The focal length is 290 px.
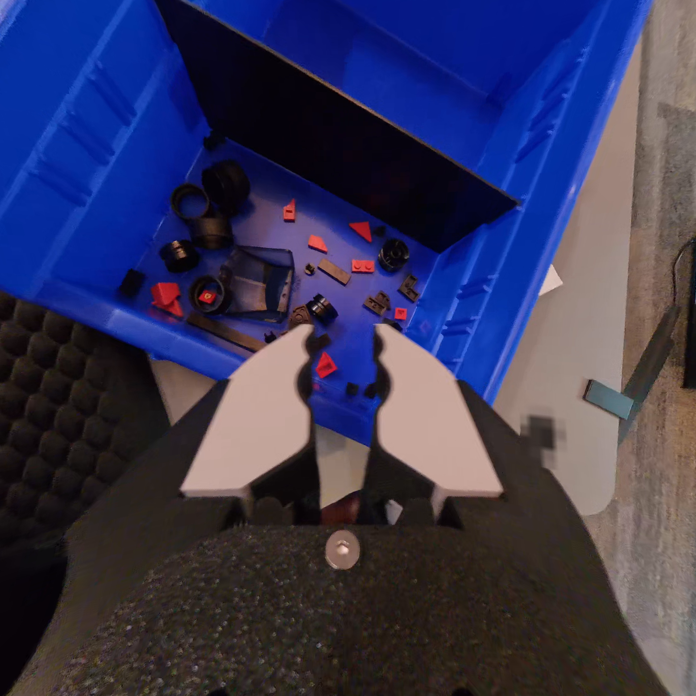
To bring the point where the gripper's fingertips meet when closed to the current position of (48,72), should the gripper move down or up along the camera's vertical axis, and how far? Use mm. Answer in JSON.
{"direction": "up", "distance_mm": 95}

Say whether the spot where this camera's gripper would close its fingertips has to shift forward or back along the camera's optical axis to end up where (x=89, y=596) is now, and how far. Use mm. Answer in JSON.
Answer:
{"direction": "back", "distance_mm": 97}

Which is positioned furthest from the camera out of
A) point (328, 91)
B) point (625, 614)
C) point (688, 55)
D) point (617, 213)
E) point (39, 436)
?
point (688, 55)

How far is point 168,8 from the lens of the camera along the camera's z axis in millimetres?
132

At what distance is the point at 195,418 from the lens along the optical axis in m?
0.079

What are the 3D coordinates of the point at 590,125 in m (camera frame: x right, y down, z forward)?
(0.108, -0.099, 0.130)

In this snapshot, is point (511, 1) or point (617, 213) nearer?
point (511, 1)

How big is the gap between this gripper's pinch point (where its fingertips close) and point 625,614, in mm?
1657

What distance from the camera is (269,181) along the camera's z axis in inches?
8.05

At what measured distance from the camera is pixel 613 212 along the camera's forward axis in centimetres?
25.3

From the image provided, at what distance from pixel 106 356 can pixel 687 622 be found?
6.438ft

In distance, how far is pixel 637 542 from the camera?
1.058m

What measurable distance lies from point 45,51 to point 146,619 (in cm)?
18.1

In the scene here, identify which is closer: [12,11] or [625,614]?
[12,11]

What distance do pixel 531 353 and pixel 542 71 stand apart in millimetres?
197

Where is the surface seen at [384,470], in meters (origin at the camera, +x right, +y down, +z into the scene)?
(0.009, 0.030, 0.072)

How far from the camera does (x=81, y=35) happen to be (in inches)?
4.50

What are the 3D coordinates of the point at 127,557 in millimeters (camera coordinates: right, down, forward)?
(-39, 37, 52)

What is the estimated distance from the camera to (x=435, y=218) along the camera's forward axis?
18.9 cm

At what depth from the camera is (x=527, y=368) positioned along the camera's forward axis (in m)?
0.237

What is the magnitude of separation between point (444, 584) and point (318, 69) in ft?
0.970

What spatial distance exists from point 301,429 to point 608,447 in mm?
297

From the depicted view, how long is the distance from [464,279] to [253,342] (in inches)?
5.52

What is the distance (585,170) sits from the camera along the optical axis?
0.417 ft

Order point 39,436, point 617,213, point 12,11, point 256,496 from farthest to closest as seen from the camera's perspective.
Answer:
point 617,213, point 39,436, point 12,11, point 256,496

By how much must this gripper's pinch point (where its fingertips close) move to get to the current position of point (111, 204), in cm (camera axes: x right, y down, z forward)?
(-12.3, -6.7, 1.0)

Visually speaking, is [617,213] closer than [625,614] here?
Yes
